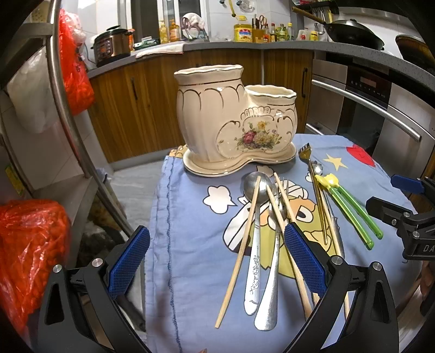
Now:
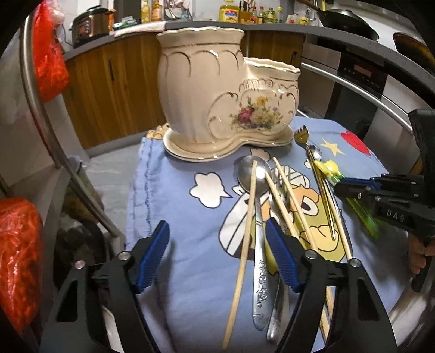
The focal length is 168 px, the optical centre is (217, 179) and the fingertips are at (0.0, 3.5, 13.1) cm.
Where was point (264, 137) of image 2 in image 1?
[268, 156]
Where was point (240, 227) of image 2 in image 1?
[241, 229]
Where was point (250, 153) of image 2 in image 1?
[256, 169]
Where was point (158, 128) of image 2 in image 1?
[179, 147]
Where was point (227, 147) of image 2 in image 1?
[236, 164]
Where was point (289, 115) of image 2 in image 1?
[288, 135]
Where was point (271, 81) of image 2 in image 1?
[269, 107]
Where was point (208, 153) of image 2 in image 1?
[219, 169]
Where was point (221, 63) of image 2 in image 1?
[224, 98]
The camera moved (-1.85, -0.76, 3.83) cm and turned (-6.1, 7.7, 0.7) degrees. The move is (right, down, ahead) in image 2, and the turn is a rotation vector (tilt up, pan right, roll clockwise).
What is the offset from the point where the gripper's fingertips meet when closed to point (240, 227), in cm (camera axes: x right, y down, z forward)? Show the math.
Match in image 1: (241, 229)
Lens distortion: small
Corrected for the turn = (241, 229) rotated by (6.1, -7.7, -0.7) degrees = (218, 209)
Parallax in x = 218 - 240 = -22 px
Pixels from centre = 218 - 217 = 1 px
Depth = (focal length * move right - pixels from centre * move ahead) / parallax = (168 * (-1.85) - 1 * 3.83) / (-22) = (-310.8 - 3.83) / (-22) = -314.63 / (-22) = 14.3 cm
Right of the camera = (x - centre x) * depth / focal length = (240 - 217) * 14.3 / 168 = 2.0 cm
Down from the camera = (y - centre y) * depth / focal length = (227 - 179) * 14.3 / 168 = 4.1 cm
Offset = (right, down, depth) - fingertips = (2.0, 4.1, 14.3) - (0.0, 3.5, 13.1) = (2.0, 0.6, 1.2) cm
Between the fingers? maybe
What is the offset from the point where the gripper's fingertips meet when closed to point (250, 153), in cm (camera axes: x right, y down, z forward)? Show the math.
Match in image 1: (256, 169)
Lens distortion: small
Corrected for the turn = (256, 169) rotated by (6.1, -7.7, -0.7) degrees = (233, 151)
Parallax in x = 233 - 250 = -17 px
Pixels from centre = 233 - 217 = 16 px
Depth = (focal length * move right - pixels from centre * move ahead) / parallax = (168 * (-1.85) - 16 * 3.83) / (-17) = (-310.8 - 61.28) / (-17) = -372.08 / (-17) = 21.9 cm
Right of the camera ~ 4.3 cm
Down from the camera ~ -3.6 cm
Offset = (right, down, depth) - fingertips = (4.3, -3.6, 21.9) - (0.0, 3.5, 13.1) = (4.3, -7.1, 8.8) cm
Between the fingers? no
